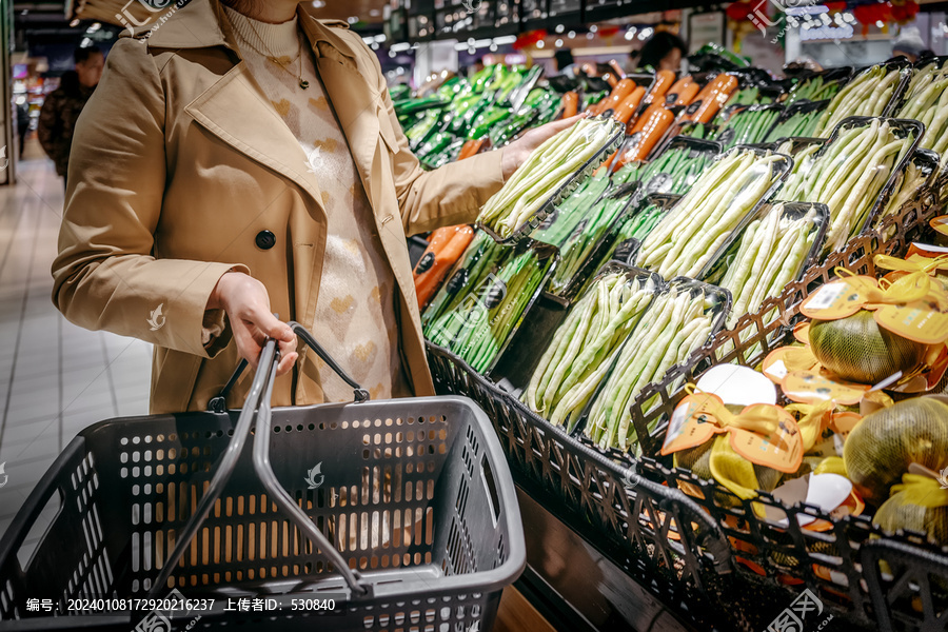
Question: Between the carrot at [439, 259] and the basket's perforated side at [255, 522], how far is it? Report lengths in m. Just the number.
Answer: 0.641

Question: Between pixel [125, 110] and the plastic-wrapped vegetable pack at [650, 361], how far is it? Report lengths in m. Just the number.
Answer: 0.597

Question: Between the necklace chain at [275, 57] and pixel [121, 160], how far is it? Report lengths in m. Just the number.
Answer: 0.219

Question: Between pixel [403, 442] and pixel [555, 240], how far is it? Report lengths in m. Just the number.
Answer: 0.486

